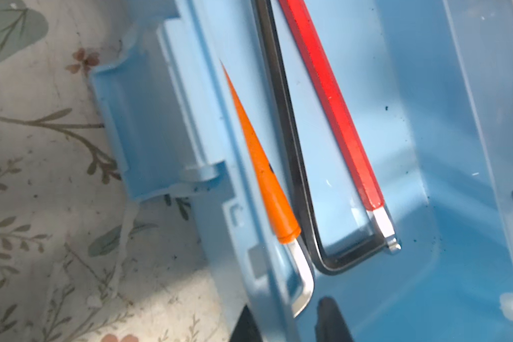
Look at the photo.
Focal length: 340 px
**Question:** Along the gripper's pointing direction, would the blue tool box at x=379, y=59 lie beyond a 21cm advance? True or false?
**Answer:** False

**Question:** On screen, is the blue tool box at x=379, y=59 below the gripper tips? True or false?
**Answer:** False

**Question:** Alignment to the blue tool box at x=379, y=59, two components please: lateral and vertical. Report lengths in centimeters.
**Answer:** 5.7cm to the right and 3.0cm up

